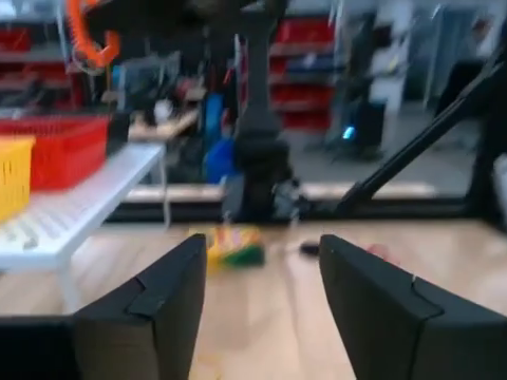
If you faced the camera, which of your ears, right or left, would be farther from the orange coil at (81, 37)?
left
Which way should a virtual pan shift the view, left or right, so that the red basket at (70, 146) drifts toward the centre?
left
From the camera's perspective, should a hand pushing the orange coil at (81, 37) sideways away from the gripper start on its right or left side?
right
